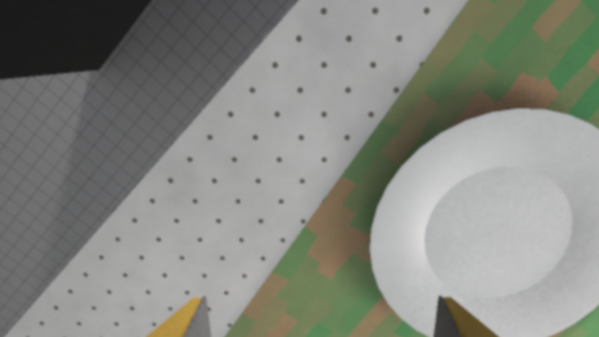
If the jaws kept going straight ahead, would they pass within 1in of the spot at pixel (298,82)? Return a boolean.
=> false
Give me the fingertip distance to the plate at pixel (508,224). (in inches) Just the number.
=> 8.3
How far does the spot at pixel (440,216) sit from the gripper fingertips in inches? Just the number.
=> 7.3
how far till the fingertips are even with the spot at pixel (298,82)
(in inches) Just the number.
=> 6.6
